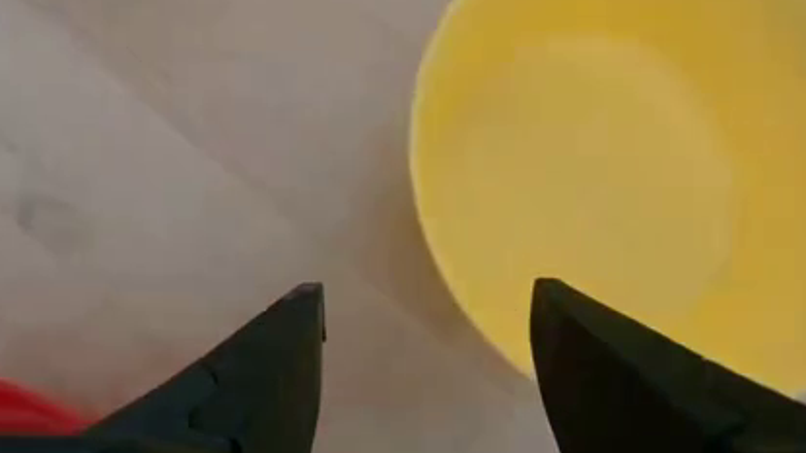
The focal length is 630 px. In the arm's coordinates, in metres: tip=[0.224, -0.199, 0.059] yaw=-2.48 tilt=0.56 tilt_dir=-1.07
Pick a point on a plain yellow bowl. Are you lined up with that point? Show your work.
Plain yellow bowl: pixel (655, 146)
Spot straight below the gripper: (375, 310)
Error right in the picture ≈ 0.086 m
Error up in the picture ≈ 0.050 m
Picture right, in the arm's axes = (cos(yaw), sin(yaw)) = (cos(-2.48), sin(-2.48)) = (-0.789, -0.614)
Picture up, in the arm's axes = (-sin(yaw), cos(yaw)) = (0.614, -0.789)
Move = error right * picture right + error up * picture up = 0.086 * (-0.789, -0.614) + 0.050 * (0.614, -0.789) = (-0.037, -0.092) m
New position = tip + move = (0.224, -0.199) + (-0.037, -0.092) = (0.187, -0.291) m
Length of the move = sqrt((-0.037)^2 + (-0.092)^2) = 0.099 m
Lined up (within 0.02 m)? 0.099 >= 0.02, so no
